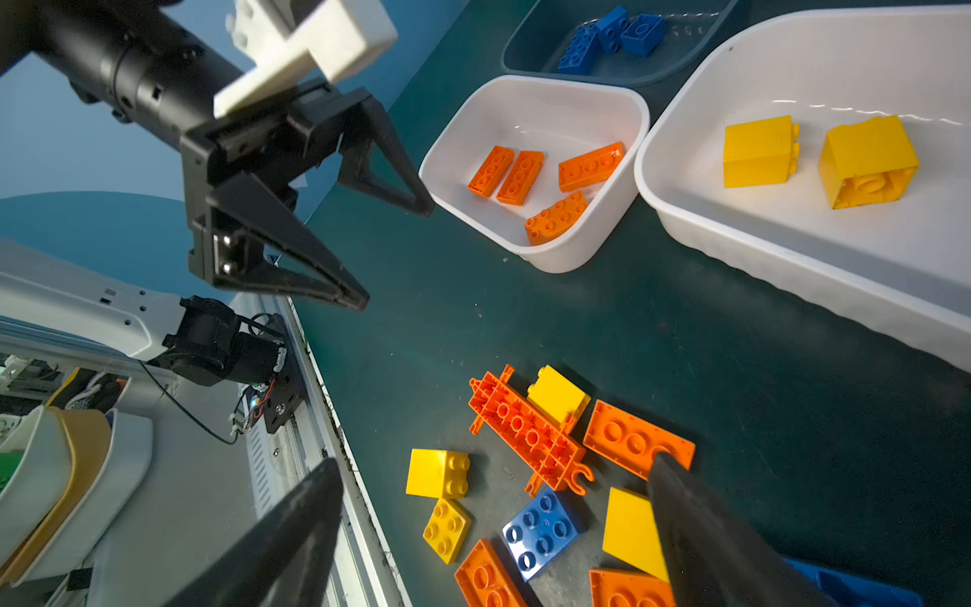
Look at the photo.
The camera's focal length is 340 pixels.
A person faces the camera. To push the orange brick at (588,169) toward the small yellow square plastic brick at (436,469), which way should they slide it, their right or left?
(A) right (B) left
A
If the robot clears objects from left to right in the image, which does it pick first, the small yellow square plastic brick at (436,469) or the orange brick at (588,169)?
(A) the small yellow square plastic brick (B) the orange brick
A
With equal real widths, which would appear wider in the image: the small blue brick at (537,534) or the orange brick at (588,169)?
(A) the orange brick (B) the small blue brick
B
